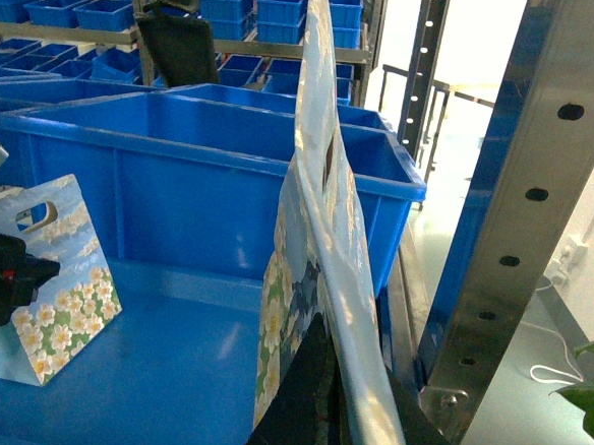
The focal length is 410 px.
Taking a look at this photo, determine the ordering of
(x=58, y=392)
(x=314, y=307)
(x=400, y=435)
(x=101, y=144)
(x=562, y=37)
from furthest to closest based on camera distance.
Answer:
(x=101, y=144)
(x=58, y=392)
(x=562, y=37)
(x=314, y=307)
(x=400, y=435)

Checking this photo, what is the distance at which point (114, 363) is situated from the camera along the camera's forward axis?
0.370 metres

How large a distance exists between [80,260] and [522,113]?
0.373 metres

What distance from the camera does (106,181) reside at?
445 mm

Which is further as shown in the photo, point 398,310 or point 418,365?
point 398,310

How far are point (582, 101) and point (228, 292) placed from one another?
370 millimetres

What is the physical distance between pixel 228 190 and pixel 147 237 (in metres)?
0.119

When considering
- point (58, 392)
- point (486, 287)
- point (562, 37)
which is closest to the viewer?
point (562, 37)

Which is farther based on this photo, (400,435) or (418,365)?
(418,365)

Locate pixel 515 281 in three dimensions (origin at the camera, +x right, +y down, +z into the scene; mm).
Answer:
(146, 40, 274)

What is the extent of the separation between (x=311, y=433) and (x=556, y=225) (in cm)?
24.4

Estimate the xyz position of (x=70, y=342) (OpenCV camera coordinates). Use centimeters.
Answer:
(-20.4, 10.9, 36.1)

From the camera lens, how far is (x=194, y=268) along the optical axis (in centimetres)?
48.0

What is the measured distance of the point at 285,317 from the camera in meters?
0.138

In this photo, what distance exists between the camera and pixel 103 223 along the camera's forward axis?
0.470m

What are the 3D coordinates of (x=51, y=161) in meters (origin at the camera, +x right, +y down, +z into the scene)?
(-0.269, -0.067, 0.445)

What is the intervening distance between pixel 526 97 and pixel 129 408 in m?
0.360

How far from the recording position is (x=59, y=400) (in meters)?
0.328

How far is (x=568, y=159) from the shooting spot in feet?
0.749

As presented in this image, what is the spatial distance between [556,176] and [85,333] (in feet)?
1.312

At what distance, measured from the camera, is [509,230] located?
0.256m

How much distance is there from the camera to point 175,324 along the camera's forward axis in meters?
0.429

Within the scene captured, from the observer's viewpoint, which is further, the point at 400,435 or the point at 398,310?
the point at 398,310
